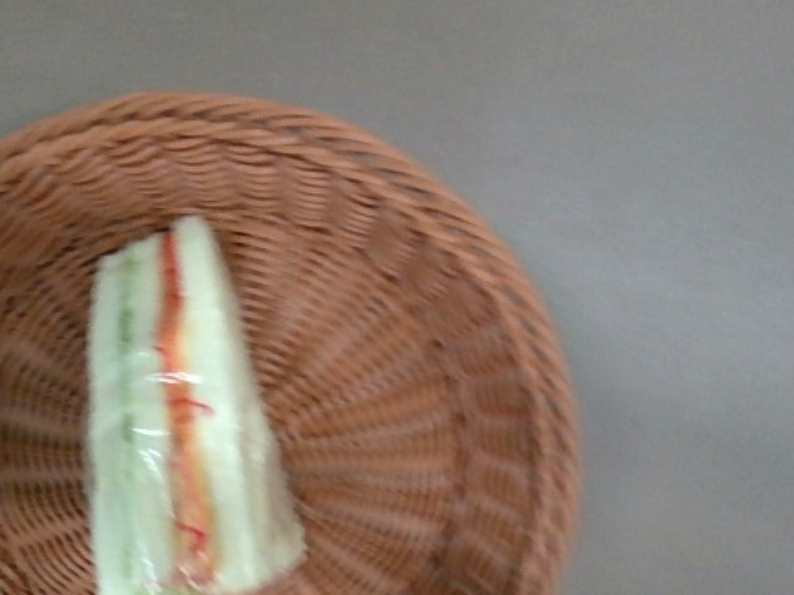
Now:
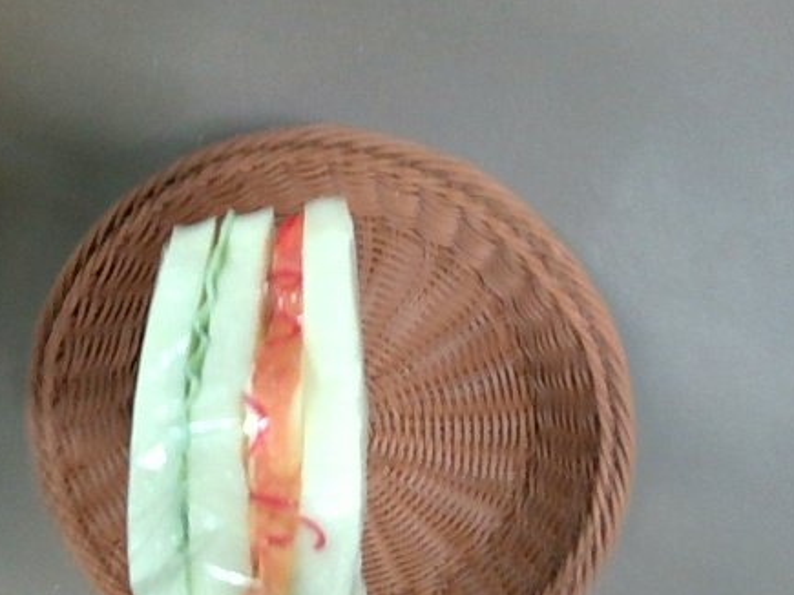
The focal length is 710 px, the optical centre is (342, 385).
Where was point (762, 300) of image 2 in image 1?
[676, 233]
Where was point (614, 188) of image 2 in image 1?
[495, 133]
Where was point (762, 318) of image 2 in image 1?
[680, 253]
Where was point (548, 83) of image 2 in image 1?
[400, 22]
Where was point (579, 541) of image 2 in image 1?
[534, 541]
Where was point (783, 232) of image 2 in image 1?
[685, 155]
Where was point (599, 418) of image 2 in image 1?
[533, 395]
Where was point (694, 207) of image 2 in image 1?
[586, 141]
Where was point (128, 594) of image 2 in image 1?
out of view
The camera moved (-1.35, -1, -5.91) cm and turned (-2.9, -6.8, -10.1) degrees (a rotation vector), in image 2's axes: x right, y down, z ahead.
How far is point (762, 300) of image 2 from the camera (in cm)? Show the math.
Match in image 1: (676, 233)
Lens distortion: small
With the camera's turn undone = (676, 233) rotated by (2.9, 6.8, 10.1) degrees = (817, 257)
Parallax in x = 817 - 762 = 55 px
Pixels from centre = 817 - 342 = 475 px
Depth = (focal length * move right - pixels from centre * move ahead) / parallax = (710 * (-1.35) - 475 * (-5.91)) / 55 = (-958.5 - (-2807.25)) / 55 = 1848.75 / 55 = 33.6 cm
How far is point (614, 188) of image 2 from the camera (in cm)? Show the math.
Match in image 1: (495, 133)
Lens distortion: small
With the camera's turn undone = (495, 133) rotated by (2.9, 6.8, 10.1) degrees = (638, 122)
Parallax in y = 122 - 188 = -66 px
Pixels from centre = 122 - 385 = -263 px
Depth = (focal length * move down - pixels from centre * move ahead) / parallax = (710 * (-1) - (-263) * (-5.91)) / (-66) = (-710 - 1554.33) / (-66) = -2264.33 / (-66) = 34.3 cm
